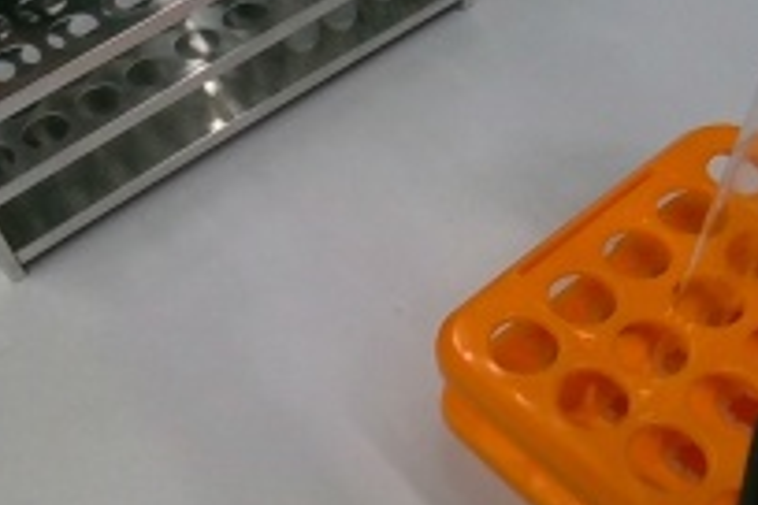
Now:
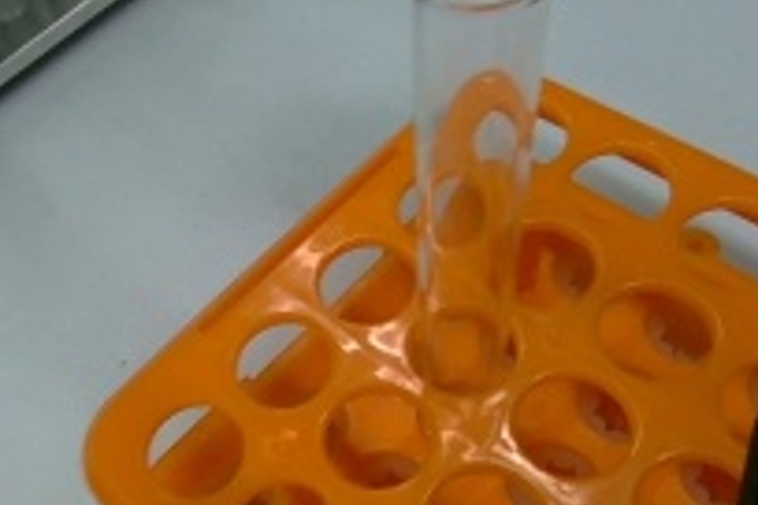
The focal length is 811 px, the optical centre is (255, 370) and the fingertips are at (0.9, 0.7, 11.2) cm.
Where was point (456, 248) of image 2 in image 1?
[711, 237]
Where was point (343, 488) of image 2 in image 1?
[631, 374]
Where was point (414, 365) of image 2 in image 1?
[675, 308]
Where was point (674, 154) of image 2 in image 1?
out of view
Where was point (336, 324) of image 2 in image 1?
[617, 278]
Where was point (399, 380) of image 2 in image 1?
[665, 316]
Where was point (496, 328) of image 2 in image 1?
[731, 290]
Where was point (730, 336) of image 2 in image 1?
out of view
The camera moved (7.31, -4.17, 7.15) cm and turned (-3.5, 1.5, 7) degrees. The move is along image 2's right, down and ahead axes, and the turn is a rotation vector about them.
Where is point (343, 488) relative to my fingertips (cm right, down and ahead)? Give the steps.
Match in image 1: (631, 374)
Lens distortion: small
Without the rotation = (631, 374) rotated by (3.5, -1.5, -7) degrees = (601, 281)
Disparity in x = 601 − 343 = 258 px
Pixels from centre = 601 − 255 = 346 px
Depth = (focal length × move right − pixels from centre × move ahead) ÷ disparity = (811 × 7.31 − 346 × 7.15) ÷ 258 = (5928.41 − 2473.9) ÷ 258 = 3454.51 ÷ 258 = 13.4 cm
Right of the camera = (x − centre x) × depth ÷ focal length = (343 − 255) × 13.4 ÷ 811 = 1.5 cm
Down from the camera = (y − centre y) × depth ÷ focal length = (488 − 370) × 13.4 ÷ 811 = 1.9 cm
From the fingertips = (right, down, depth) − fingertips = (1.5, 1.9, 13.4) − (0.9, 0.7, 11.2) = (0.6, 1.2, 2.2) cm
Between the fingers? no
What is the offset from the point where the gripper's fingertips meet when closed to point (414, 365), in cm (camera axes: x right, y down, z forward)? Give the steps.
Match in image 1: (675, 308)
Lens distortion: small
Without the rotation = (675, 308) rotated by (3.5, -1.5, -7) degrees = (638, 210)
Disparity in x = 638 − 414 = 224 px
Pixels from centre = 638 − 255 = 383 px
Depth = (focal length × move right − pixels from centre × move ahead) ÷ disparity = (811 × 7.31 − 383 × 7.15) ÷ 224 = (5928.41 − 2738.45) ÷ 224 = 3189.96 ÷ 224 = 14.2 cm
Right of the camera = (x − centre x) × depth ÷ focal length = (414 − 255) × 14.2 ÷ 811 = 2.8 cm
Down from the camera = (y − centre y) × depth ÷ focal length = (365 − 370) × 14.2 ÷ 811 = -0.1 cm
From the fingertips = (right, down, depth) − fingertips = (2.8, -0.1, 14.2) − (0.9, 0.7, 11.2) = (1.9, -0.8, 3.0) cm
Between the fingers? no
